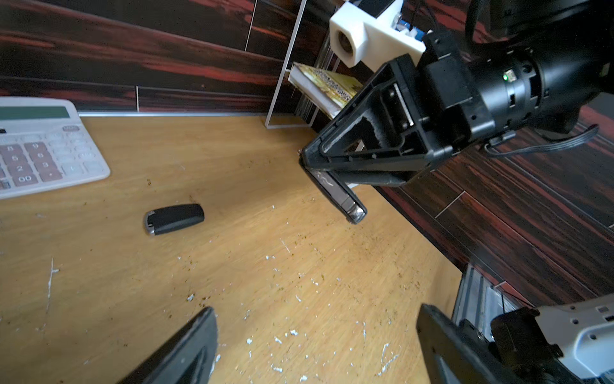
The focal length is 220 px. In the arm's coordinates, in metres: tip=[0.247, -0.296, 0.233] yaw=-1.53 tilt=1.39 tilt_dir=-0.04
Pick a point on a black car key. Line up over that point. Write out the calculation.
Black car key: pixel (173, 218)
Spot straight below the gripper: below the picture
Offset right in the picture ≈ -0.139 m
Offset up in the picture ≈ 0.189 m
Picture right, in the arm's axes = (cos(yaw), sin(yaw)) = (cos(-1.53), sin(-1.53)) = (0.041, -0.999)
Picture up, in the arm's axes = (-sin(yaw), cos(yaw)) = (0.999, 0.041)
Move = offset right × picture right + offset up × picture up = -0.139 × (0.041, -0.999) + 0.189 × (0.999, 0.041) = (0.183, 0.147) m
Goal = tip + move = (0.247, -0.296) + (0.183, 0.147) = (0.430, -0.149) m
Length of the move = √(0.183² + 0.147²) = 0.235 m
Lined up before moving (within 0.02 m)? 0.235 ≥ 0.02, so no
